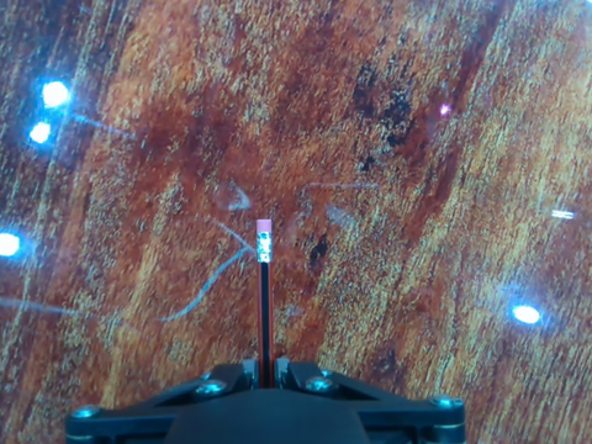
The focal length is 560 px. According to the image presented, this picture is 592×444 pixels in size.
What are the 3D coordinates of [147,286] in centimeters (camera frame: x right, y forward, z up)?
(-8.4, 31.2, -3.7)

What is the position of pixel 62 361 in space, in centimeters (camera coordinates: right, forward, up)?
(-13.4, 31.6, -8.0)

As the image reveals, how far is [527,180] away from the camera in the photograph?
303 millimetres

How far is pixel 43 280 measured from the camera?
31.3cm

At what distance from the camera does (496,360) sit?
30.7 cm

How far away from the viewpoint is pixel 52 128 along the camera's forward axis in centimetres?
31.1

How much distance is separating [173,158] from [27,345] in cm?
13.7

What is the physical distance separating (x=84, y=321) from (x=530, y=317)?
24.6 cm

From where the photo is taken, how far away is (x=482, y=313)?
1.005 feet

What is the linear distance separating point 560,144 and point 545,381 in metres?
0.127

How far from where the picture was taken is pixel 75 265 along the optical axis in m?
0.313

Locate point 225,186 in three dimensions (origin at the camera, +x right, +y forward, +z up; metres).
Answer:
(-0.040, 0.309, 0.020)

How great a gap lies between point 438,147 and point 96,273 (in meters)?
0.202

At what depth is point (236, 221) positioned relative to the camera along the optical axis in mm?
309

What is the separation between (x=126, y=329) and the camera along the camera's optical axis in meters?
0.313

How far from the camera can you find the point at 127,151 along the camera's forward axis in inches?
12.19

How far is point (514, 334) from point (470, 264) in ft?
0.146

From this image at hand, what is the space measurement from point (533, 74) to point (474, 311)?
0.130m
